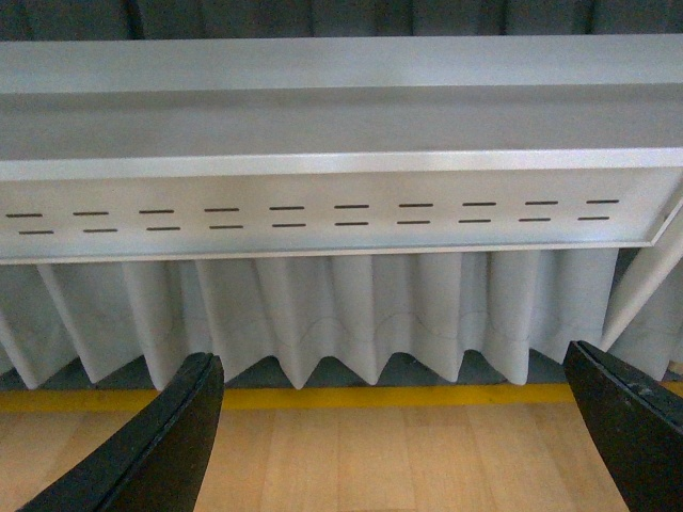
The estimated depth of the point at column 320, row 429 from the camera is 768 mm.
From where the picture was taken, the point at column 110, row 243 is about 606 mm away.
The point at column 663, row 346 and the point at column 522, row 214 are 323 mm apart.
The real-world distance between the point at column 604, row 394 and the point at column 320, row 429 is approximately 744 mm.
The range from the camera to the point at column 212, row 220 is 558 mm.
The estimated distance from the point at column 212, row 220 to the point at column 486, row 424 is 595 mm.
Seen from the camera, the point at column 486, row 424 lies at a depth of 770 mm.
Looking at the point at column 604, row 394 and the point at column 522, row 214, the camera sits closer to the point at column 604, row 394.
